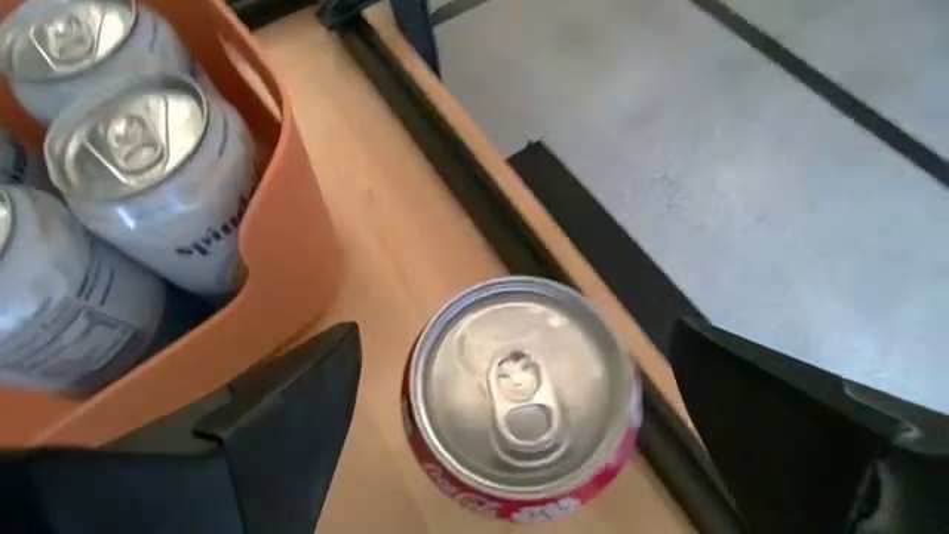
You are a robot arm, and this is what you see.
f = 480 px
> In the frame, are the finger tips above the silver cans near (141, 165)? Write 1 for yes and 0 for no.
0
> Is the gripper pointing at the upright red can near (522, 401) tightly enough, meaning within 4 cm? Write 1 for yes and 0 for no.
1
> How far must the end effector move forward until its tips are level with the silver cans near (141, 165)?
0.064 m
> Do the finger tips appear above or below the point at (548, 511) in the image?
above
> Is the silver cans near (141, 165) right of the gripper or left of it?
left
